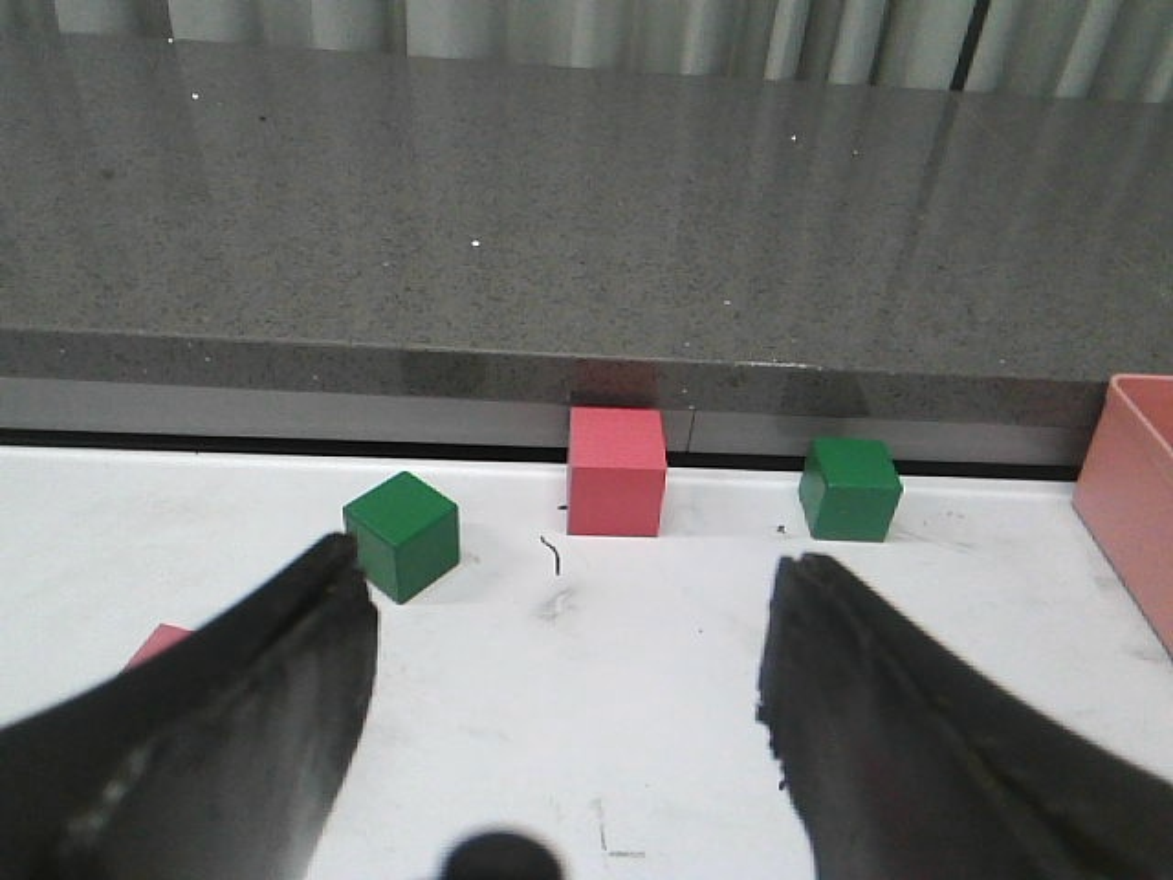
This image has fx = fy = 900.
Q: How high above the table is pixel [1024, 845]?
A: 35.4 centimeters
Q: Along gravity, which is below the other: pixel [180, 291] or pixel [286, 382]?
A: Pixel [286, 382]
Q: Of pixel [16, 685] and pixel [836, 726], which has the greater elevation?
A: Pixel [836, 726]
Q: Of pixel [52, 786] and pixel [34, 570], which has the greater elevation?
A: Pixel [52, 786]
